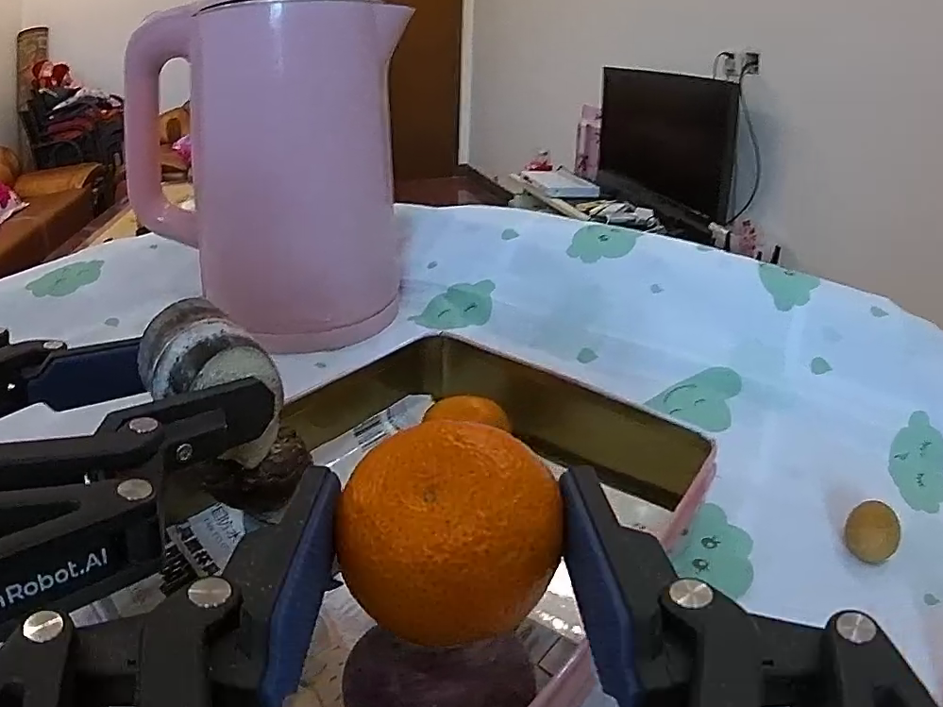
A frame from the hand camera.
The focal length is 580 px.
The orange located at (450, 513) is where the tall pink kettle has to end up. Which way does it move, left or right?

Right.

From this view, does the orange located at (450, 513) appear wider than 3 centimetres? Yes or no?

Yes.

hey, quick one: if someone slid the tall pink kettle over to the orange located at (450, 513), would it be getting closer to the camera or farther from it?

Closer.

